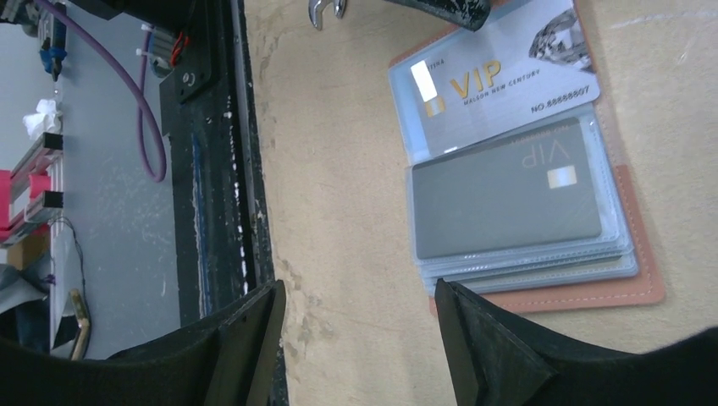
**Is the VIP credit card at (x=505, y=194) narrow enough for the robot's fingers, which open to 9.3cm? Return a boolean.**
True

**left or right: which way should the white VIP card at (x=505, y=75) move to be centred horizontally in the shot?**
Left

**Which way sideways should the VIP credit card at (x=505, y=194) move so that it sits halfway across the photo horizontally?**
Left

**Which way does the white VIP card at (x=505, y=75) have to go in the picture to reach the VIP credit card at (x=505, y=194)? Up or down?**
Down

